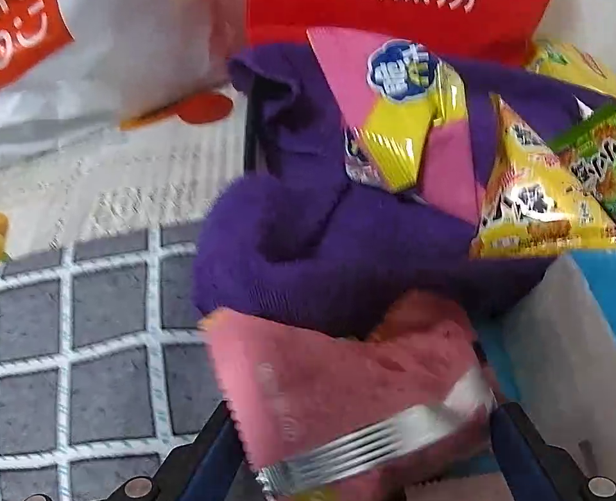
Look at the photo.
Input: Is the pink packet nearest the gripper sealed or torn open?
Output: It looks sealed
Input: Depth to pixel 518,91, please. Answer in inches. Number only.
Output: 10.7
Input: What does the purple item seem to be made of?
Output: Soft knitted fabric
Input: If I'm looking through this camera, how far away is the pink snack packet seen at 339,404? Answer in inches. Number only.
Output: 3.4
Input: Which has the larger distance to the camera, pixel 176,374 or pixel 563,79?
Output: pixel 563,79
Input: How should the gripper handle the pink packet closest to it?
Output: Hold it gently, without squeezing hard, so the wrapper doesn't burst and the contents aren't crushed.
